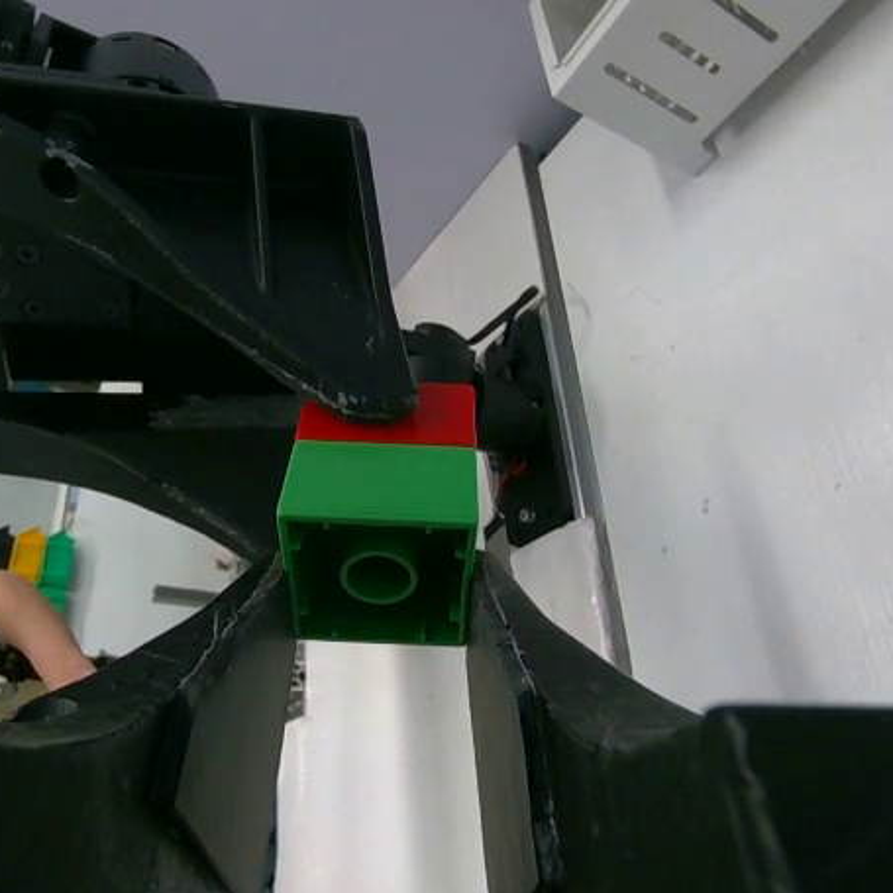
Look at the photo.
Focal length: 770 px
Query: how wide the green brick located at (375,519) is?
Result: I'd estimate 3.2cm.
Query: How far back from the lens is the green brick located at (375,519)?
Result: It's about 12.3cm away.
